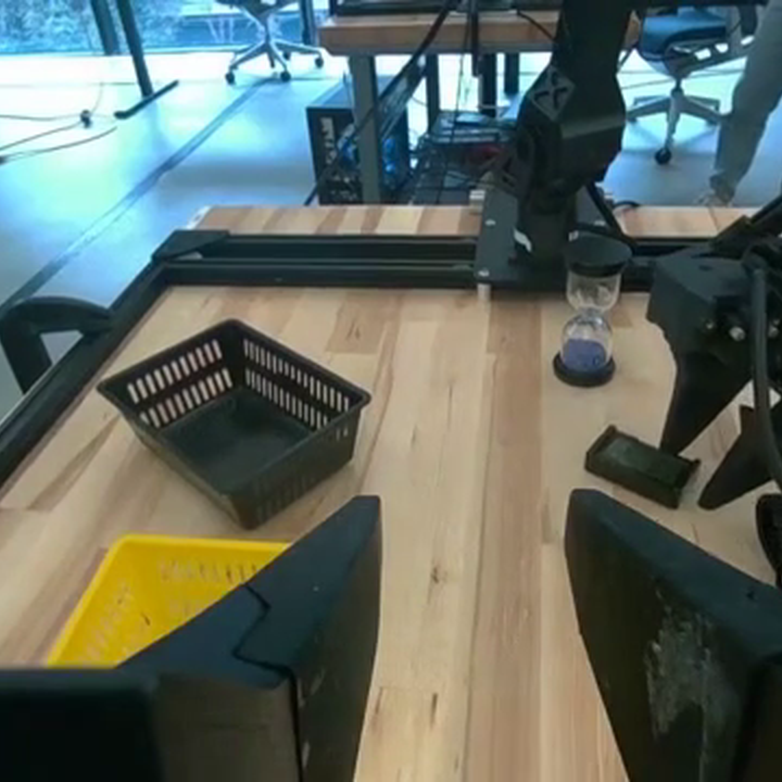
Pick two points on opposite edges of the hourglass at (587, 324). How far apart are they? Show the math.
Actual size ≈ 10.9 cm
Endpoints: (578, 386), (600, 235)
Size in the image = √((600 - 578)² + (386 - 235)²) = 153 px
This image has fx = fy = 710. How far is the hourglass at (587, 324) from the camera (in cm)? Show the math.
Depth = focal length × actual size / size in the image = 710 × 10.9 / 153 = 50.6 cm
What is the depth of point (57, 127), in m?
3.947
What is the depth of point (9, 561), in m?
0.419
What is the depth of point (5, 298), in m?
2.495
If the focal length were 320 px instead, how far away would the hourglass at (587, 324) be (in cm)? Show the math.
Depth = focal length × actual size / size in the image = 320 × 10.9 / 153 = 22.8 cm
